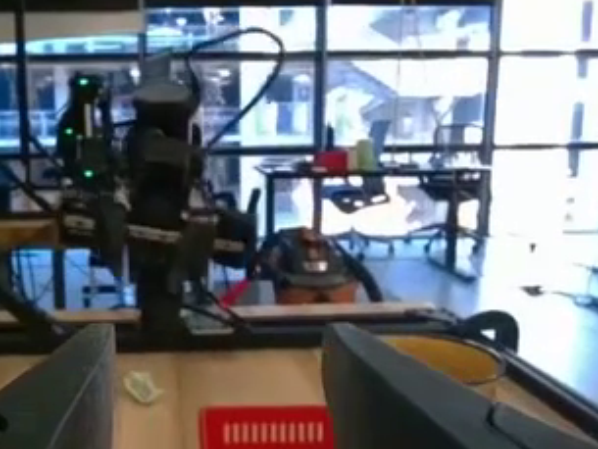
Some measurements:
The camera is separated from the point at (300, 163) by 4.21 meters.
The picture puts the point at (418, 132) at a depth of 4.45 meters.
The z-distance from the camera to the point at (118, 371) is 0.68 meters.
The Euclidean distance from the point at (542, 332) to the point at (418, 132) measures 1.54 meters.
Taking depth into account, the point at (53, 422) and the point at (300, 163) are 4.16 meters apart.
